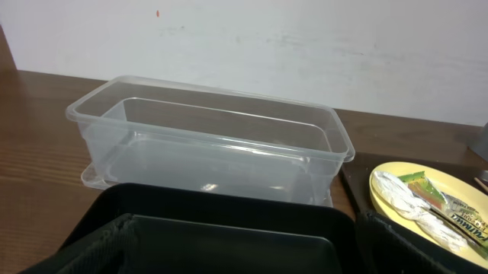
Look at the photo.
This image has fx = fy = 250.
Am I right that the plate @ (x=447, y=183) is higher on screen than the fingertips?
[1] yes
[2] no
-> 1
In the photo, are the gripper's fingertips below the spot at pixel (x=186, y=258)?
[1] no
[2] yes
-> 1
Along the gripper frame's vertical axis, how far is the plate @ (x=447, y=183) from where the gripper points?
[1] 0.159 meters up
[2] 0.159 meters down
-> 2
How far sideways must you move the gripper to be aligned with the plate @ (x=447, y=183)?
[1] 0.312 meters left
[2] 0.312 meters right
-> 2
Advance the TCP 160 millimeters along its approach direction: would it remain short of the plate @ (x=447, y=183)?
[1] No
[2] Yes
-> 2
